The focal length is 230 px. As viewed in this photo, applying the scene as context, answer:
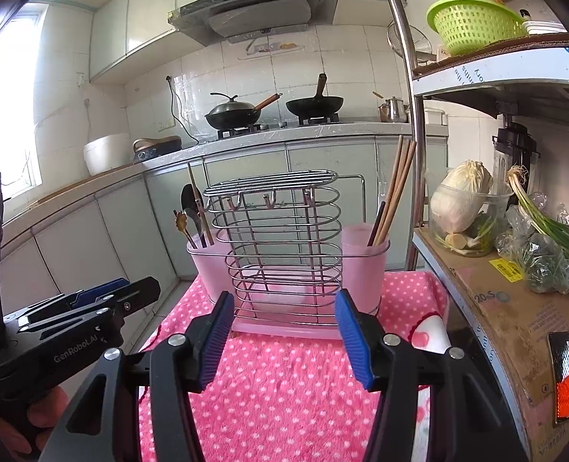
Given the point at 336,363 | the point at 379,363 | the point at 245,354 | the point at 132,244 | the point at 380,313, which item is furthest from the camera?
the point at 132,244

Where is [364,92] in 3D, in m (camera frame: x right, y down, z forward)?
(0.533, -0.923, 1.287)

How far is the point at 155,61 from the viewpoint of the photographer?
1178 mm

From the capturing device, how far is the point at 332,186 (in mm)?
1021

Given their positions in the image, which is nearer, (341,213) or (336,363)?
(336,363)

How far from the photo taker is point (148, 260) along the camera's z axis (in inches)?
43.15

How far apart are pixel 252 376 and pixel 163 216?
3.697ft

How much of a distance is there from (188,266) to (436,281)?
1.277 metres

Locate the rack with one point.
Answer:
(280, 247)

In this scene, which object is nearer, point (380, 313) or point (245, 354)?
point (245, 354)

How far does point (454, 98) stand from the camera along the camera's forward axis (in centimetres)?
35.7

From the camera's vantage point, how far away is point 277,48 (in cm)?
121.5

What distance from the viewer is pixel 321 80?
815 millimetres

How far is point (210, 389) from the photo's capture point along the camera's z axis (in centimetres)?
26.1

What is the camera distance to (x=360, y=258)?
24.4 centimetres

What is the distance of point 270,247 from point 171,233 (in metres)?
0.576

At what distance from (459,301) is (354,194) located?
0.755 m

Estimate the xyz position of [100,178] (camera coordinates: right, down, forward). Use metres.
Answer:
(-0.793, -0.231, 0.759)
